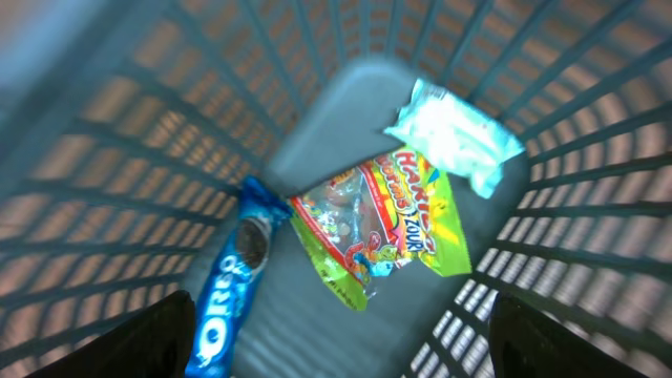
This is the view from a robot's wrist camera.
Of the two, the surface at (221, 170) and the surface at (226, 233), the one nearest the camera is the surface at (221, 170).
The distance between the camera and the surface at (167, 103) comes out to 0.20 m.
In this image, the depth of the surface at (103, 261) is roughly 0.24 m.
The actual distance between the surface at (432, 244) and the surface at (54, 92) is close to 0.28 m.
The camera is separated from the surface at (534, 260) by 0.25 m.
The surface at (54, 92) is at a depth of 0.15 m.
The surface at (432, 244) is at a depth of 0.31 m.
